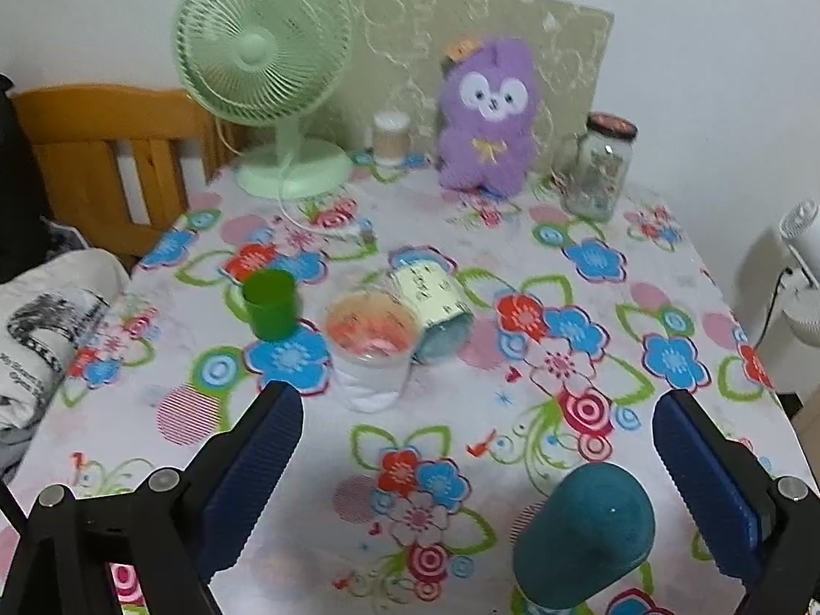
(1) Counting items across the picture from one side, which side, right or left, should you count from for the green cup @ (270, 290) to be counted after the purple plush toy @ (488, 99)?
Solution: Right
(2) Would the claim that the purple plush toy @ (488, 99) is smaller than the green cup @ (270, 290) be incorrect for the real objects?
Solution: Yes
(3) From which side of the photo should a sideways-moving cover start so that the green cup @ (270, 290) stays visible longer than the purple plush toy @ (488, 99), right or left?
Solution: Right
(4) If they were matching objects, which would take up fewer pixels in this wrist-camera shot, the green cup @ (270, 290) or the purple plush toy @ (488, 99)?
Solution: The purple plush toy
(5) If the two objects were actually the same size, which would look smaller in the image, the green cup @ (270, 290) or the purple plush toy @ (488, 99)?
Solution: The purple plush toy
